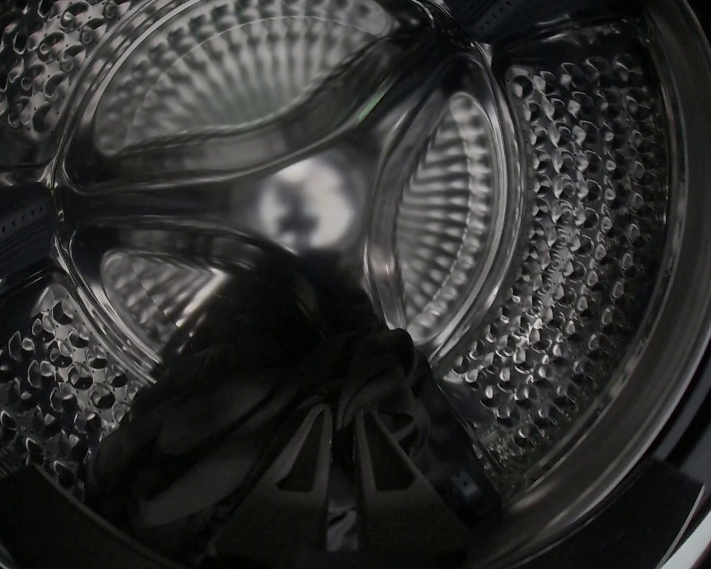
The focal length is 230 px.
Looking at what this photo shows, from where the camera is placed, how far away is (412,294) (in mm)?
259

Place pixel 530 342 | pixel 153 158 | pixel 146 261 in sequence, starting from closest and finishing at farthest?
pixel 153 158
pixel 146 261
pixel 530 342

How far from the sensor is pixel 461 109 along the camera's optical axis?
193mm

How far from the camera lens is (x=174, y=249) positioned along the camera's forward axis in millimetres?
148

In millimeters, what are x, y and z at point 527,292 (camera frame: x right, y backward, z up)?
(204, -232, -9)

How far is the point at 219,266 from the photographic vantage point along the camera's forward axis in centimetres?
16.2

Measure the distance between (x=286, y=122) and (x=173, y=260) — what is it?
0.14 meters

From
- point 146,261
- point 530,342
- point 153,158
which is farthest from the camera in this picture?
point 530,342

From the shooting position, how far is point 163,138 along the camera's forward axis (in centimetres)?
11.7

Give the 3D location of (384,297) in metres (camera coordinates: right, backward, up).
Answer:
(0.026, -0.202, -0.011)

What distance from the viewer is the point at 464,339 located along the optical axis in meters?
0.28

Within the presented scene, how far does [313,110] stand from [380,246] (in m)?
0.12

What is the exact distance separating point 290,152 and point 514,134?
26.0 centimetres

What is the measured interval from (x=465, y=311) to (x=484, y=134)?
8.92 inches

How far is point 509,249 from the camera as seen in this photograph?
10.31 inches

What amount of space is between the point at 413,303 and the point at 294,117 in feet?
0.73

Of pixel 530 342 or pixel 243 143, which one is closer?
pixel 243 143

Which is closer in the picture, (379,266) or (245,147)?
(245,147)

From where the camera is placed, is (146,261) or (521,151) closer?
(146,261)

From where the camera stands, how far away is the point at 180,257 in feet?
0.50

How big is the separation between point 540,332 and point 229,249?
310mm

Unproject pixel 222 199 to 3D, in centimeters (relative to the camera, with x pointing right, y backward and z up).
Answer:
(-9.1, -13.6, 6.0)

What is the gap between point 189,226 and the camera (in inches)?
5.45
